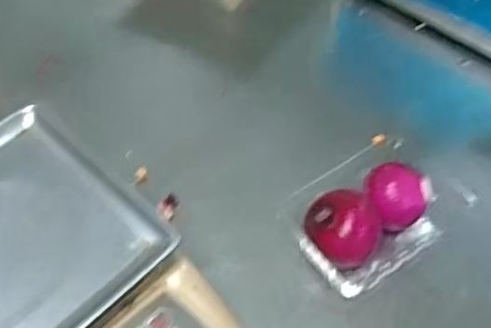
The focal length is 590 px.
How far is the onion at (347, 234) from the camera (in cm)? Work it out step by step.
Edge pixels: (319, 196), (370, 259)
True span ≈ 8.3 cm
Span in pixels = √((370 - 319)² + (259 - 196)²) = 81 px
Distance from the camera = focal length × true span / span in pixels = 590 × 8.3 / 81 = 60.5 cm
